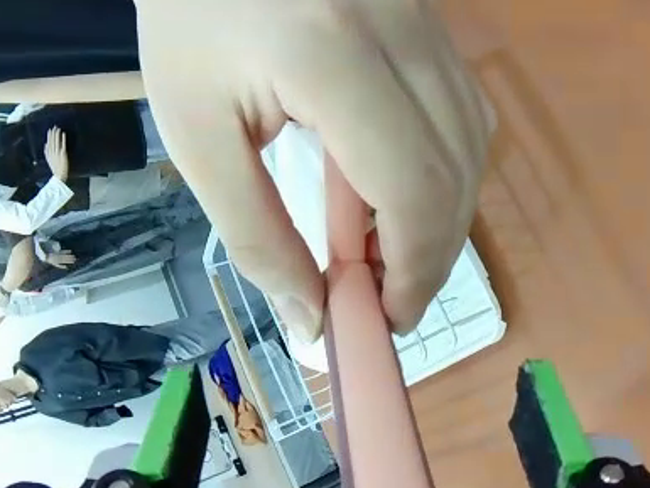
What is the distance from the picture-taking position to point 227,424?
7.721 ft

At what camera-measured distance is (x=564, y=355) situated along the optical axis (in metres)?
0.524

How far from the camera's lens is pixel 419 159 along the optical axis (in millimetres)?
181

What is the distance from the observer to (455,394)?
70.0 centimetres

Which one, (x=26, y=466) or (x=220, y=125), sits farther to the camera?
(x=26, y=466)

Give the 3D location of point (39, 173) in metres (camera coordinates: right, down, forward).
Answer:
(-0.996, -0.237, 1.973)

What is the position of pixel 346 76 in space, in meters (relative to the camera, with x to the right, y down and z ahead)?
(0.006, -0.049, 0.174)

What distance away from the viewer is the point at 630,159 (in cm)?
41.4

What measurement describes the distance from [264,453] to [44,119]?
1373 mm

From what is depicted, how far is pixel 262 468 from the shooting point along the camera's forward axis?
2090mm

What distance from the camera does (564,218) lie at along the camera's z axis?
1.599 feet

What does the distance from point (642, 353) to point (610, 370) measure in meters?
0.042

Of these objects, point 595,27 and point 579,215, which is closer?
point 595,27

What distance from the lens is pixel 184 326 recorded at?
312.5cm

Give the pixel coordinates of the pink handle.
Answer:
[384,480]

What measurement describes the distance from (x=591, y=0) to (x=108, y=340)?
2842 millimetres

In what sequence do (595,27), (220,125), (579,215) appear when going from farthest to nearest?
(579,215)
(595,27)
(220,125)

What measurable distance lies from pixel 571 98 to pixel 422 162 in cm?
32.7
